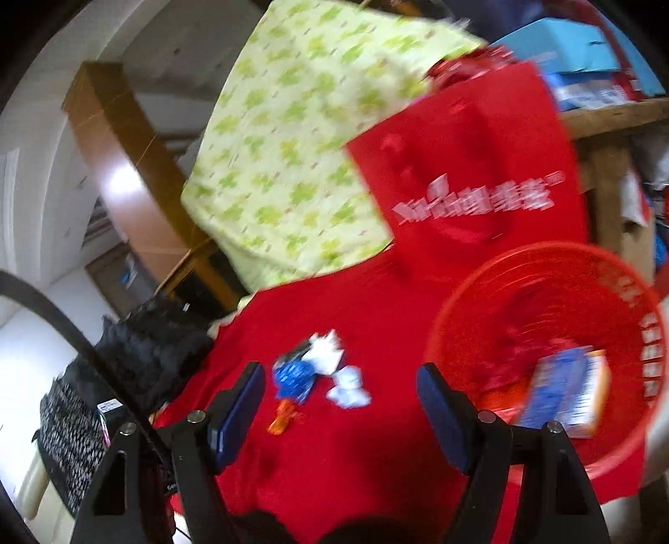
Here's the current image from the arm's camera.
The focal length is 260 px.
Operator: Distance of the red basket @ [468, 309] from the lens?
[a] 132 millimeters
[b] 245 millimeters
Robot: b
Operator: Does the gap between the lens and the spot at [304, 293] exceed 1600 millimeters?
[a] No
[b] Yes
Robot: a
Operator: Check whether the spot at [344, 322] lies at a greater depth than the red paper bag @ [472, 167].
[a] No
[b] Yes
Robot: b
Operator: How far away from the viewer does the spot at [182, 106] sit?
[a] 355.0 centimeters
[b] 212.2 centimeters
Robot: b
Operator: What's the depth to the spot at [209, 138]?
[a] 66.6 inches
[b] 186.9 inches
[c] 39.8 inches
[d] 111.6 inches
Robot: c
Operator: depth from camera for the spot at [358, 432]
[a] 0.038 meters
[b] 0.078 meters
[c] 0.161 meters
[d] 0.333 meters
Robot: d
